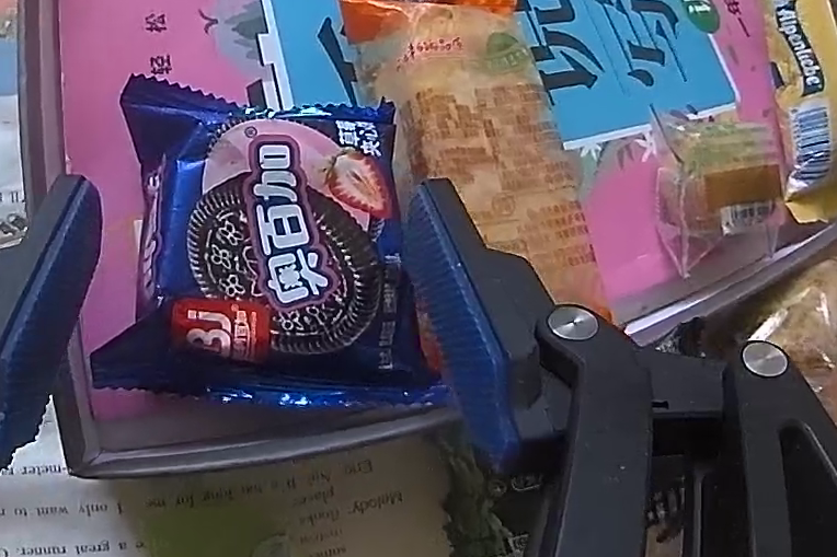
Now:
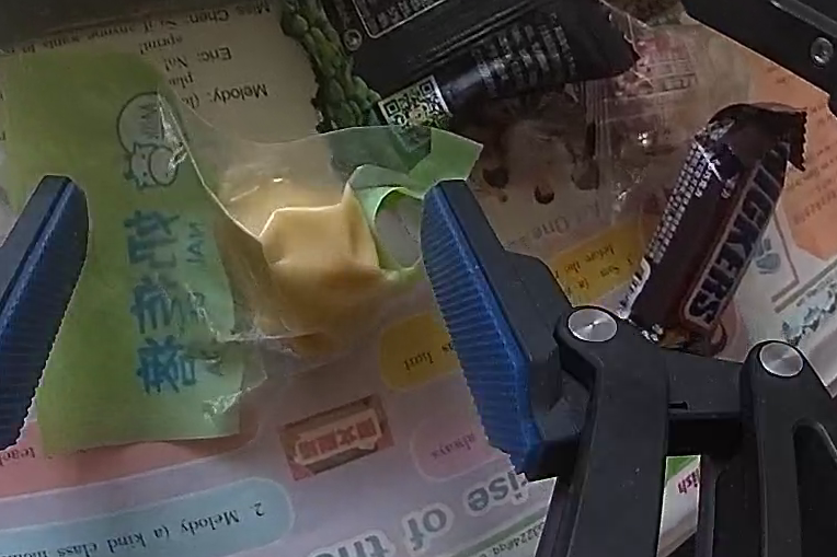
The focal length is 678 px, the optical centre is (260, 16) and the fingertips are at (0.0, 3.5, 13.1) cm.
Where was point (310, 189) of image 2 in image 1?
out of view
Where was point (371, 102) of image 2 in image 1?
[502, 535]
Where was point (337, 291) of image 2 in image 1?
out of view
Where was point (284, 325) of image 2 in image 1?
out of view
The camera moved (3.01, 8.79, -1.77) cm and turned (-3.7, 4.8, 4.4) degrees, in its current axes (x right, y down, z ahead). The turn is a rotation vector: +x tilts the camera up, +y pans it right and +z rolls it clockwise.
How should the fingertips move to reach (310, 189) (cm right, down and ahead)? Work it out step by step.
In image 1: out of view, so can't triangulate
Estimated depth ~ 13.2 cm
Right of the camera = (x - centre x) * depth / focal length = (310 - 260) * 13.2 / 678 = 1.0 cm
Down from the camera = (y - centre y) * depth / focal length = (189 - 16) * 13.2 / 678 = 3.4 cm
Offset = (right, down, depth) - fingertips = (1.0, 3.4, 13.2) - (0.0, 3.5, 13.1) = (1.0, -0.1, 0.1) cm
If I closed now, would that point be between the fingertips? yes
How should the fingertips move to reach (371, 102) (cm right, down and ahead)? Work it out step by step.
In image 1: (502, 535)
Lens distortion: too large to triangulate
Estimated depth ~ 14.2 cm
Right of the camera = (x - centre x) * depth / focal length = (371 - 260) * 14.2 / 678 = 2.3 cm
Down from the camera = (y - centre y) * depth / focal length = (102 - 16) * 14.2 / 678 = 1.8 cm
Offset = (right, down, depth) - fingertips = (2.3, 1.8, 14.2) - (0.0, 3.5, 13.1) = (2.3, -1.7, 1.1) cm
If I closed now, would that point be between the fingertips? no
